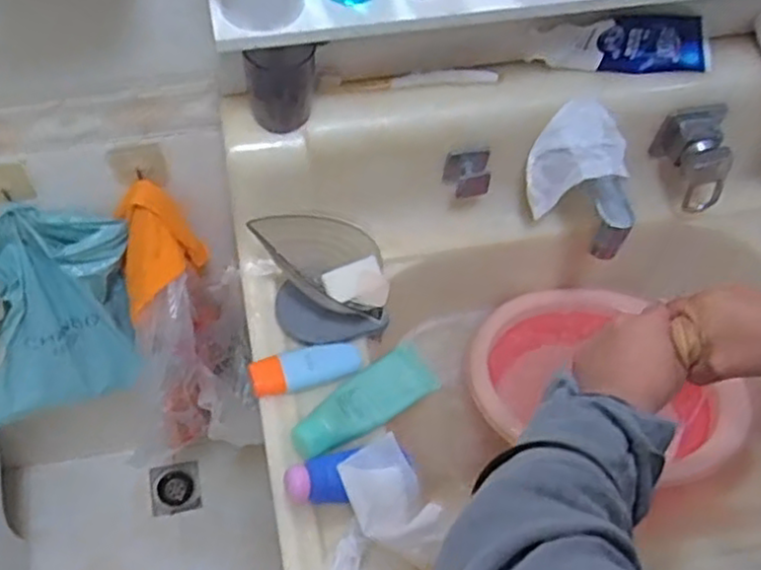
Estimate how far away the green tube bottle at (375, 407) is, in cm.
71.1
